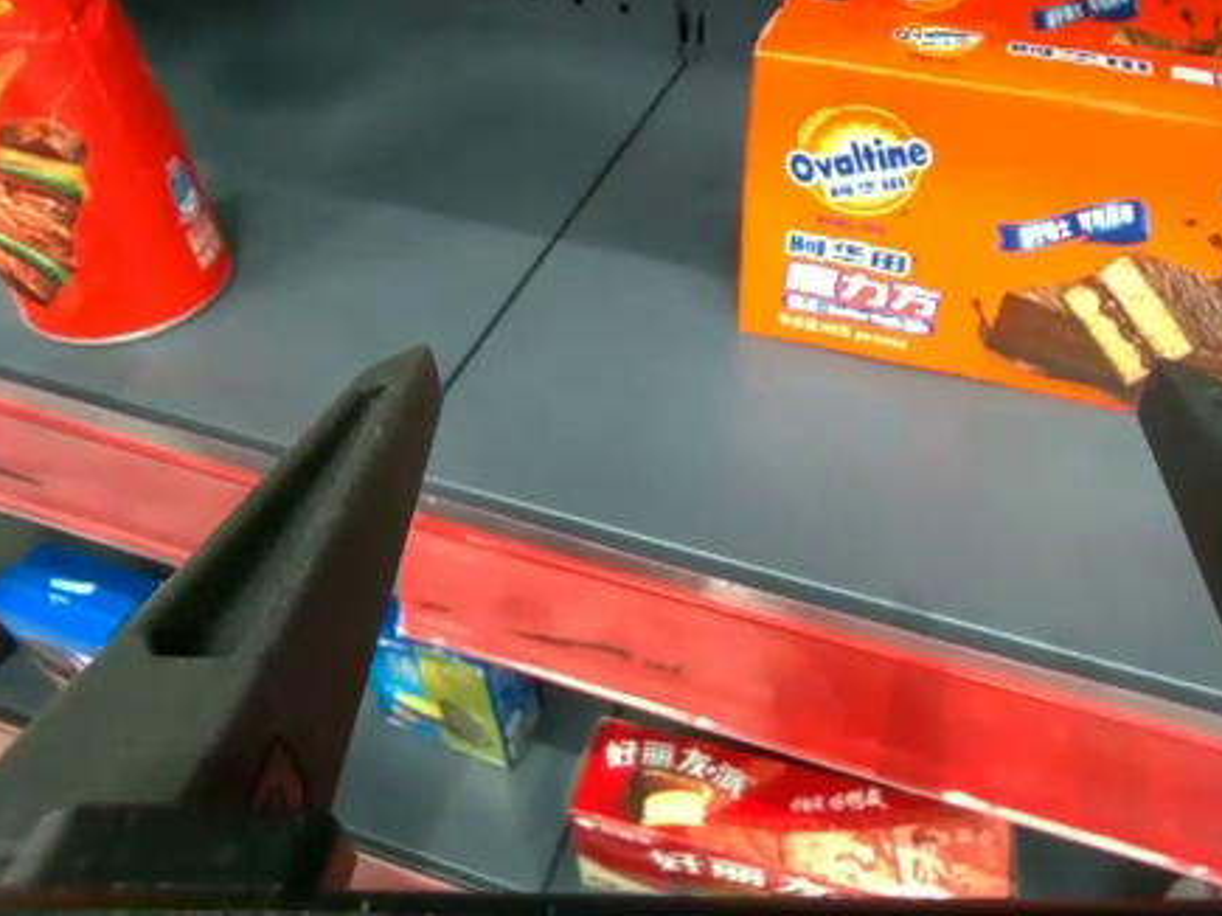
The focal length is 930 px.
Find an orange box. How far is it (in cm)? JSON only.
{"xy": [1071, 200], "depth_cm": 24.8}
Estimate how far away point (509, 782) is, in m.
0.608
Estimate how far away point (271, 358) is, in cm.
29.9
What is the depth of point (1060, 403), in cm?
29.9
